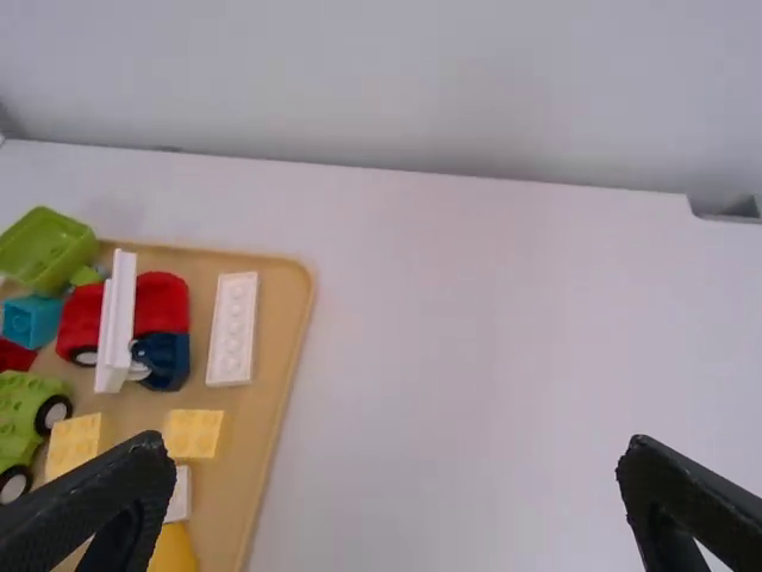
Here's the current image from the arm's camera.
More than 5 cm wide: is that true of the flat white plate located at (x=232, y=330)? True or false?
false
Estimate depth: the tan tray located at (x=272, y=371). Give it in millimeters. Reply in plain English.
From the viewpoint of this photo, the tan tray located at (x=272, y=371) is 350 mm away.
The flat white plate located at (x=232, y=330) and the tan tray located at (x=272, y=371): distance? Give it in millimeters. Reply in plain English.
The real-world distance between the flat white plate located at (x=232, y=330) and the tan tray located at (x=272, y=371) is approximately 45 mm.
